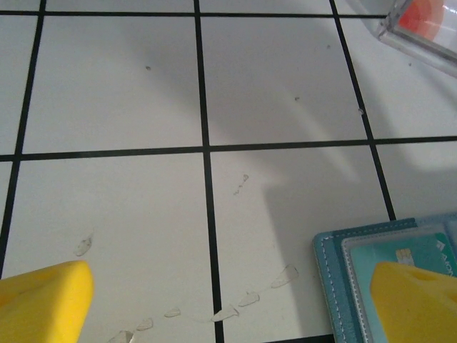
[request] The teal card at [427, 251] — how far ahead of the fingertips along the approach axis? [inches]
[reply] 1.6
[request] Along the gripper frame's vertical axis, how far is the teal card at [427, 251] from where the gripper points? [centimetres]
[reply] 2.6 down
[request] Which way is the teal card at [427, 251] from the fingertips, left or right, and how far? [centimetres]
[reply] 10.0 right
